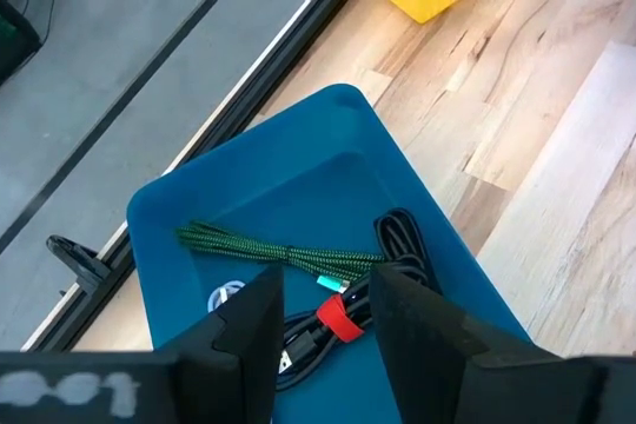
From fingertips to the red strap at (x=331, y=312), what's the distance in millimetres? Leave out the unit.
131

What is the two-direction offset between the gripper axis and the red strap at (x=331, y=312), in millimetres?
right by 11, down by 80

